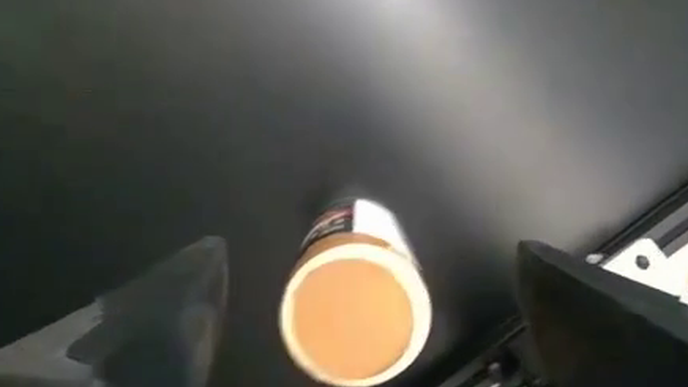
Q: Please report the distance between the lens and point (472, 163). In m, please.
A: 0.31 metres.
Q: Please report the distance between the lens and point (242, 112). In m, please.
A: 0.30 metres.
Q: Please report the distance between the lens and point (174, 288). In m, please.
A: 0.08 metres.
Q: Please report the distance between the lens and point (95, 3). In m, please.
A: 0.30 metres.
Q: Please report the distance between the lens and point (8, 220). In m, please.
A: 0.32 metres.
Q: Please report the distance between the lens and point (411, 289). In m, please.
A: 0.20 metres.
